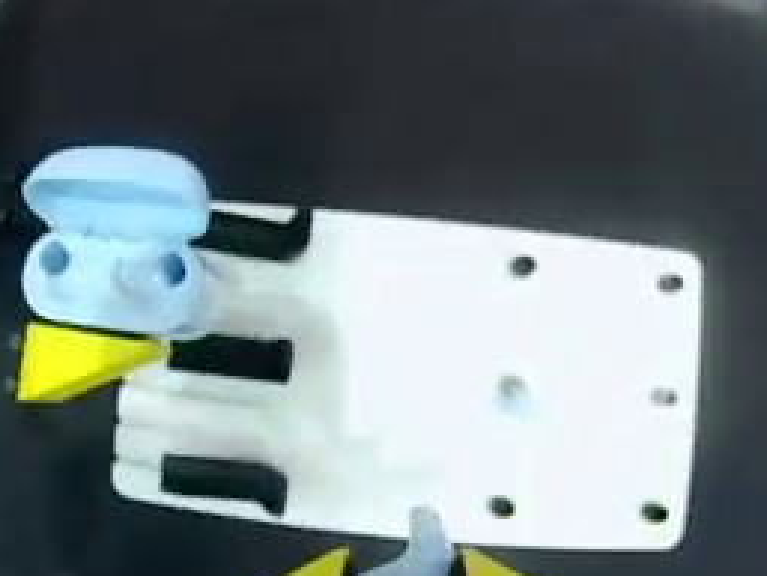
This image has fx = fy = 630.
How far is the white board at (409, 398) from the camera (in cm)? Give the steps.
True size ≈ 15.8 cm
Opposite edges: (395, 539), (427, 221)
Size in the image = √((427 − 395)² + (539 − 221)²) = 320 px
Distance = focal length × true size / size in the image = 630 × 15.8 / 320 = 31.1 cm
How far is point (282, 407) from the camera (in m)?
0.302
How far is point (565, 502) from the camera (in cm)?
30.1
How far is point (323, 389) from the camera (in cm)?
30.4
